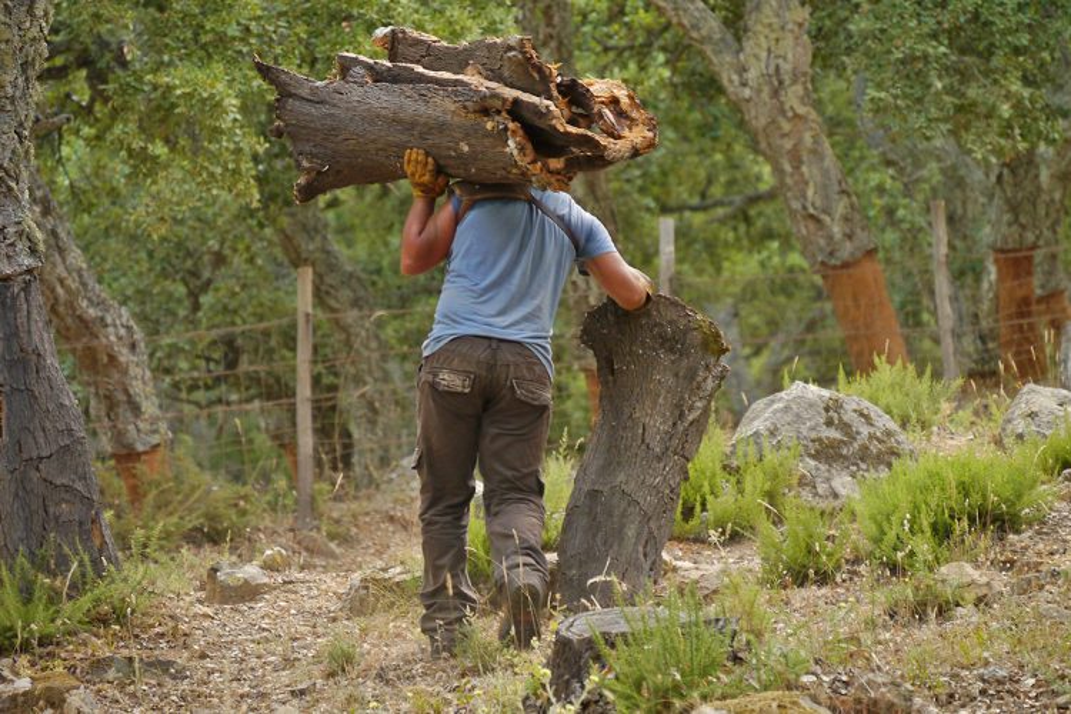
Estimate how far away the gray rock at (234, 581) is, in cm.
1601.6
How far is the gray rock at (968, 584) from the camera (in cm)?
1178.9
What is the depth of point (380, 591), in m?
14.539
